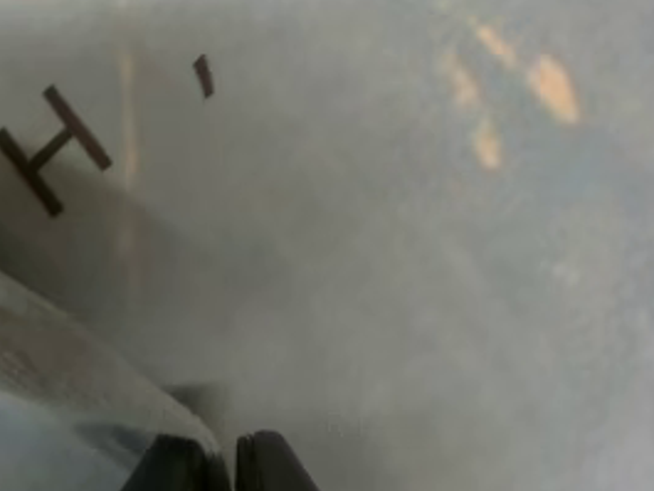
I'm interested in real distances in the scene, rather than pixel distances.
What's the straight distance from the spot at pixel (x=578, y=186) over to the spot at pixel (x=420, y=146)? 26 millimeters
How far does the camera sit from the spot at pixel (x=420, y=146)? 121 millimeters
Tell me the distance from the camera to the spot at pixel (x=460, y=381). 127 millimeters
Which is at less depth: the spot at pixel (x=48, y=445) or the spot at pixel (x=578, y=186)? the spot at pixel (x=48, y=445)
